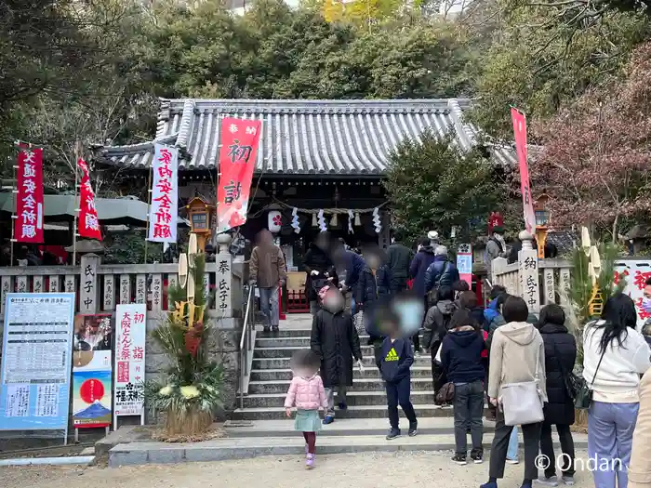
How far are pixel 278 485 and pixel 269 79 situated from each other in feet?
80.8

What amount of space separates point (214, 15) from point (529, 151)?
19.8 metres

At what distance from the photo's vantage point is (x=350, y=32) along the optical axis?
2975 centimetres

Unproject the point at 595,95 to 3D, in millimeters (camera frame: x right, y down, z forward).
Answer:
(5472, -3014, 12297)

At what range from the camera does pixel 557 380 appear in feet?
18.1

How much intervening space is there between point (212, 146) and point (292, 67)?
42.8 ft

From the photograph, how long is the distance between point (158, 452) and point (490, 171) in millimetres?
10209

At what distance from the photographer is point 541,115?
1328cm

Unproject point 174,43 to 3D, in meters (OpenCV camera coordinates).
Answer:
(-6.97, -9.26, 27.98)

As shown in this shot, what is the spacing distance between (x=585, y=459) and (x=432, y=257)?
4.21 m

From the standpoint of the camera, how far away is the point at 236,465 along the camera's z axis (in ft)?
22.3

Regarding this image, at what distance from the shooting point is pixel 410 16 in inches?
1287

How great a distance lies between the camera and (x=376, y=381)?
8.80 metres

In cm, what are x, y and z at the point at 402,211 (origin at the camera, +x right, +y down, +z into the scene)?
(173, -74, 1371)

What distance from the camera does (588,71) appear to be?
12.6m

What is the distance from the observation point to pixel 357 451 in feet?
23.3

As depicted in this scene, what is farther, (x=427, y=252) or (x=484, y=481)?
(x=427, y=252)

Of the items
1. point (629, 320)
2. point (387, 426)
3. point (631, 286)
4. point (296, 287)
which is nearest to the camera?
point (629, 320)

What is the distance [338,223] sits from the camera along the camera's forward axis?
16062mm

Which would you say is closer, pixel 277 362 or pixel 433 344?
pixel 433 344

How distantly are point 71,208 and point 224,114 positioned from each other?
8345 mm

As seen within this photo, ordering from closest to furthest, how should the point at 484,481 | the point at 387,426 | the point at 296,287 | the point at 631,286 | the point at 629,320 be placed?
1. the point at 629,320
2. the point at 484,481
3. the point at 387,426
4. the point at 631,286
5. the point at 296,287
